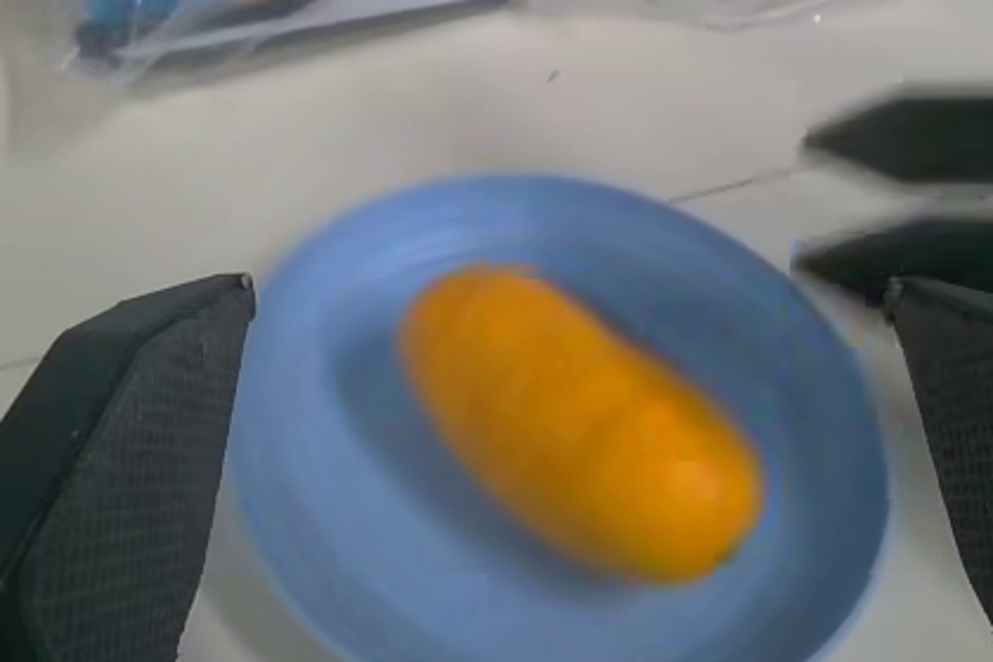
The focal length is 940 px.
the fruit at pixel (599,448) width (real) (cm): 5.3
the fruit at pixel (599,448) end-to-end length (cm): 10.7
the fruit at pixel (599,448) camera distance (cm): 22.5
